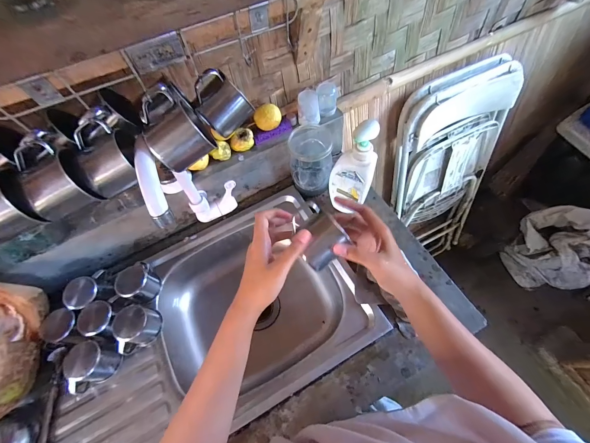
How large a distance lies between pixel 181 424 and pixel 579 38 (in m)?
1.735

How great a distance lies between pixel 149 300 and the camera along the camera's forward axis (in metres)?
0.570

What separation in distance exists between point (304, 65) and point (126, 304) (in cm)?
65.9

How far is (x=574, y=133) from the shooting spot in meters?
1.019

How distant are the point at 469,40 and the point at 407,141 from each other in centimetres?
35.6

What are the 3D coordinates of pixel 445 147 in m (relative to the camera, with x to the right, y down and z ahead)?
(0.502, -0.246, 0.868)

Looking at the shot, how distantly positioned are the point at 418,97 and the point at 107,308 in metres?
0.932

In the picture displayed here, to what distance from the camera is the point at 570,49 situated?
103.9cm

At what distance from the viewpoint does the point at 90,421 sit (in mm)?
494

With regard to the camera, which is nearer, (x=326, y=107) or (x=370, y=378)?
(x=370, y=378)

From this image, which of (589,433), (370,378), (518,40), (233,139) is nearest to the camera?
(370,378)

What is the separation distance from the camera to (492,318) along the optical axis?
4.541ft

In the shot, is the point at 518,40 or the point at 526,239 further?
the point at 526,239

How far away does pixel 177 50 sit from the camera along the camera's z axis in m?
0.297

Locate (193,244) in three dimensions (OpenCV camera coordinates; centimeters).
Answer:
(-24.9, 5.6, 63.7)

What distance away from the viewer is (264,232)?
1.099 feet

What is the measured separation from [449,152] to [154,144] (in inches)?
35.83

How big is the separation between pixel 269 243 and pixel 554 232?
1.475m

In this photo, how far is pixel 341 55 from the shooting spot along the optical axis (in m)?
0.617

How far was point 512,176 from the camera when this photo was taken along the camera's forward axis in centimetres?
127.6

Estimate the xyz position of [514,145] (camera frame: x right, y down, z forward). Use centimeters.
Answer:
(101.1, -35.2, 119.7)

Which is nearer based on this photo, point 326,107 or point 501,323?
point 326,107

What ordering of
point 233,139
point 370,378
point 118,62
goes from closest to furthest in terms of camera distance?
1. point 118,62
2. point 370,378
3. point 233,139
